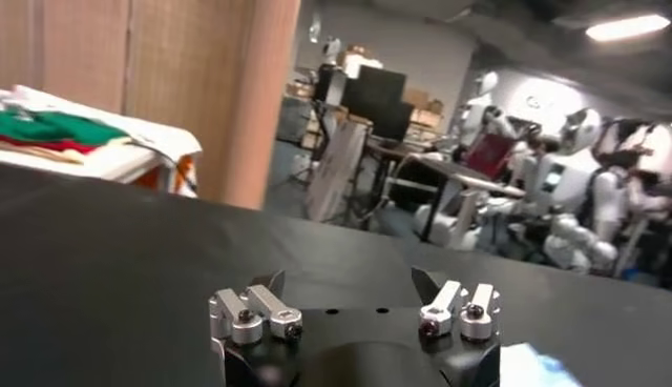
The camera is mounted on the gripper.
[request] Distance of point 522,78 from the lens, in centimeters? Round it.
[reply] The camera is 615 cm from point 522,78.
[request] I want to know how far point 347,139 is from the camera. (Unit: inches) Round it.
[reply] About 100 in.
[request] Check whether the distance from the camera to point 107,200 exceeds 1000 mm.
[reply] No
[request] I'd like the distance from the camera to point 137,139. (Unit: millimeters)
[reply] Maybe 781 mm.
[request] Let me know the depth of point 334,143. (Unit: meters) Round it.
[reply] 2.84 m, roughly.
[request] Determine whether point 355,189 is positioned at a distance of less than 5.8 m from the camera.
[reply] Yes
